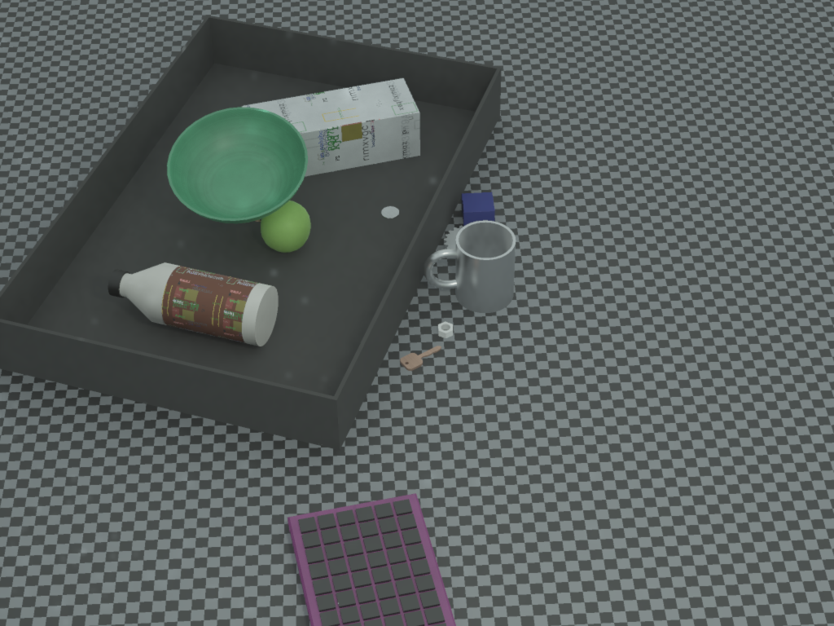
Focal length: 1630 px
the depth at the bowl at pixel column 237, row 165 (meters)? Reply in plain English. -> Estimated at 1.91 m.
the depth at the spot at column 830, row 535 (meters)? Reply in plain English. -> Estimated at 1.59 m.
the depth at the nut at pixel column 447, row 327 (meters)? Reply in plain English. -> Estimated at 1.80 m.
the depth at the block at pixel column 477, row 207 (meters)? Reply in plain English. -> Estimated at 1.92 m.
the depth at the mug at pixel column 480, row 266 (meters)? Reply in plain English. -> Estimated at 1.77 m.
the depth at the spot at column 98, row 51 (meters)? Reply in plain English. -> Estimated at 2.20 m.
Depth of the spot at column 157, row 58 from the viewer (meters)? Reply in plain English. -> About 2.19 m from the camera.
Tell me if the spot at column 601, row 131 is farther away than the spot at column 461, row 431. True or false? -> True.
